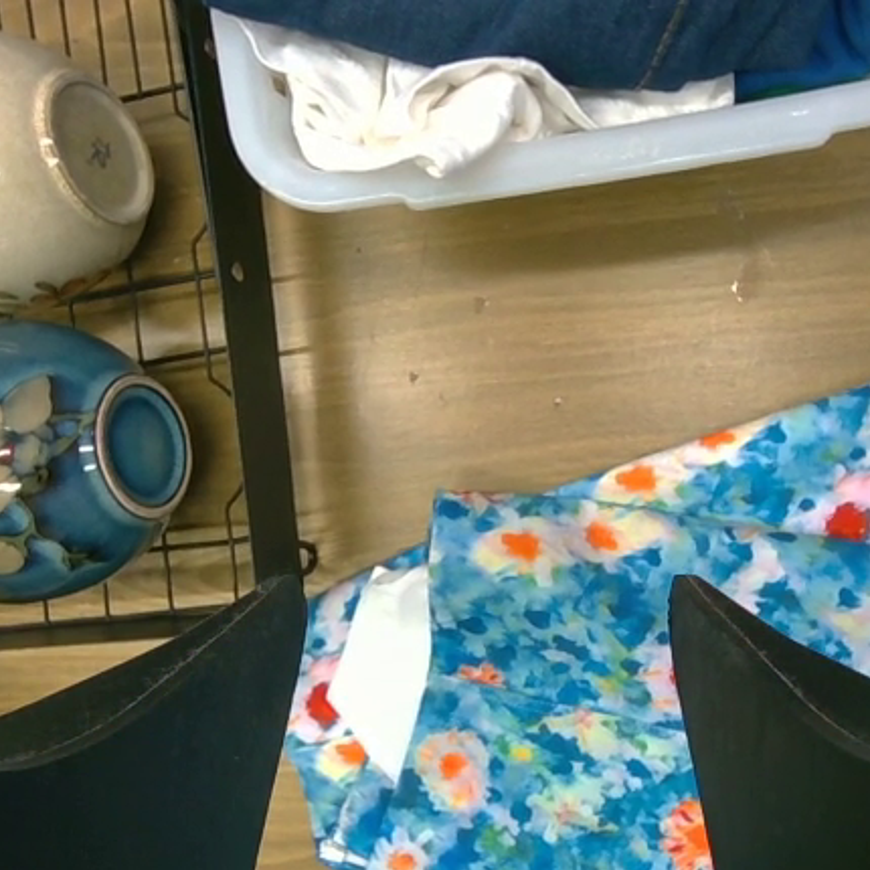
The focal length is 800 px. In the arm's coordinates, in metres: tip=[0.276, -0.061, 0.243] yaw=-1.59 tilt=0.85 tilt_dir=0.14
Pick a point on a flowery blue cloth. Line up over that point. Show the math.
Flowery blue cloth: pixel (862, 516)
Spot straight below the gripper: (589, 515)
Error right in the picture ≈ 0.120 m
Error up in the picture ≈ -0.002 m
Picture right, in the arm's axes = (cos(yaw), sin(yaw)) = (cos(-1.59), sin(-1.59)) = (-0.019, -1.000)
Picture up, in the arm's axes = (-sin(yaw), cos(yaw)) = (1.000, -0.019)
Move = error right × picture right + error up × picture up = 0.120 × (-0.019, -1.000) + (-0.002) × (1.000, -0.019) = (-0.004, -0.120) m
New position = tip + move = (0.276, -0.061) + (-0.004, -0.120) = (0.272, -0.181) m
Distance to move = √((-0.004)² + (-0.120)²) = 0.120 m
Lined up to begin with (within 0.02 m)? 0.120 ≥ 0.02, so no
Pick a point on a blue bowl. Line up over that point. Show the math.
Blue bowl: pixel (27, 460)
Spot straight below the gripper: (589, 515)
Error right in the picture ≈ -0.198 m
Error up in the picture ≈ 0.028 m
Picture right, in the arm's axes = (cos(yaw), sin(yaw)) = (cos(-1.59), sin(-1.59)) = (-0.019, -1.000)
Picture up, in the arm's axes = (-sin(yaw), cos(yaw)) = (1.000, -0.019)
Move = error right × picture right + error up × picture up = -0.198 × (-0.019, -1.000) + 0.028 × (1.000, -0.019) = (0.032, 0.197) m
New position = tip + move = (0.276, -0.061) + (0.032, 0.197) = (0.308, 0.136) m
Distance to move = √(0.032² + 0.197²) = 0.200 m
Lined up to begin with (within 0.02 m)? 0.200 ≥ 0.02, so no
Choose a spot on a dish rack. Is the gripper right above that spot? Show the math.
Dish rack: pixel (193, 318)
Spot straight below the gripper: (589, 515)
Error right in the picture ≈ -0.199 m
Error up in the picture ≈ 0.100 m
Picture right, in the arm's axes = (cos(yaw), sin(yaw)) = (cos(-1.59), sin(-1.59)) = (-0.019, -1.000)
Picture up, in the arm's axes = (-sin(yaw), cos(yaw)) = (1.000, -0.019)
Move = error right × picture right + error up × picture up = -0.199 × (-0.019, -1.000) + 0.100 × (1.000, -0.019) = (0.104, 0.197) m
New position = tip + move = (0.276, -0.061) + (0.104, 0.197) = (0.380, 0.136) m
Distance to move = √(0.104² + 0.197²) = 0.223 m
Lined up (within 0.02 m)? 0.223 ≥ 0.02, so no
